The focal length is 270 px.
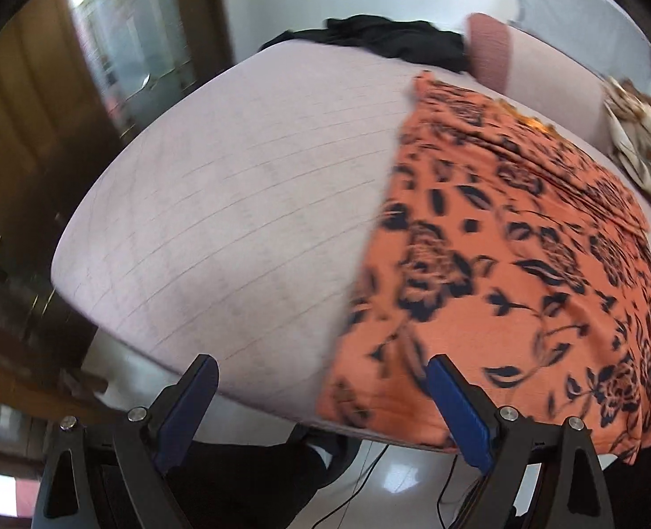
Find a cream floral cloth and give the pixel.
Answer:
[641,140]

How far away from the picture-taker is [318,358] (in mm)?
141

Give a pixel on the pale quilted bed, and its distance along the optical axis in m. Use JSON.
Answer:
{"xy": [232, 198], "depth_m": 0.202}

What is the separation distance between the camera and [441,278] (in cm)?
15.6

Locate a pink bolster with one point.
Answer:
(490, 43)

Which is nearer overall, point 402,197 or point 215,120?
point 402,197

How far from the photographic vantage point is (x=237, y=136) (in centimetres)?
26.0

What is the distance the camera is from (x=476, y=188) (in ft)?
0.640

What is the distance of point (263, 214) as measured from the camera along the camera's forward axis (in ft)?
0.629

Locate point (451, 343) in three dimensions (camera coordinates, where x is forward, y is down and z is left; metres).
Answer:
(0.136, 0.043, -0.071)

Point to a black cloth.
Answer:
(388,38)

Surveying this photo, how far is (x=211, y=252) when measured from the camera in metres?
0.174

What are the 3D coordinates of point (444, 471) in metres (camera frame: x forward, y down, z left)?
(0.453, 0.478, -0.282)

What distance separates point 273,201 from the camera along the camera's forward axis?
20.0 cm

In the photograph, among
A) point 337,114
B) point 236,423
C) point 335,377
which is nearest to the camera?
point 335,377

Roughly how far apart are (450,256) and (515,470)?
141mm

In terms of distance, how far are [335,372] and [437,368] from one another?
5.4cm

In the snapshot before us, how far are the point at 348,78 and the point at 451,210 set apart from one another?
34.4 centimetres

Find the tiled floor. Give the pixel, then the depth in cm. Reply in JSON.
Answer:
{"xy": [369, 489], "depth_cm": 44.3}

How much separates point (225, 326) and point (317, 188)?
123 millimetres

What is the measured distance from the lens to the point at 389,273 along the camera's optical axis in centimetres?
15.7

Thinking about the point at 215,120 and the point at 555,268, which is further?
the point at 215,120
